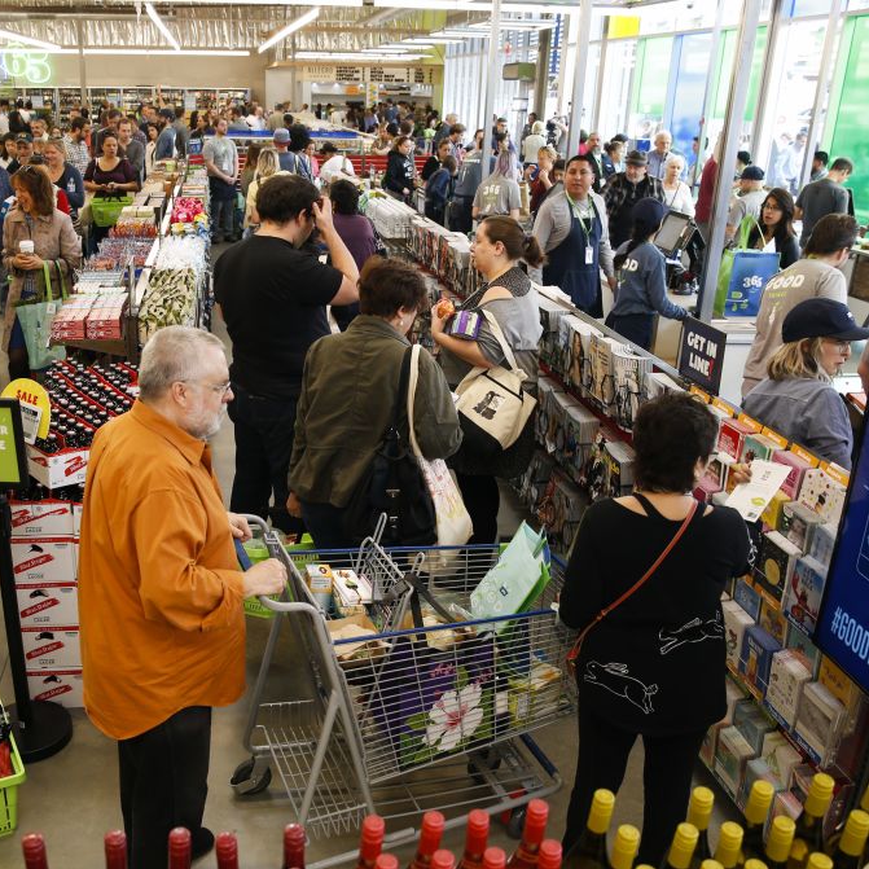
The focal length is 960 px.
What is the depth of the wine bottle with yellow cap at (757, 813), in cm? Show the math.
Edges: (765, 780), (748, 856)
Physical span ≈ 12.9 cm
Span in pixels = √((765 - 748)² + (856 - 780)²) = 78 px
Depth = focal length · physical span / span in pixels = 960 · 12.9 / 78 = 158.8 cm
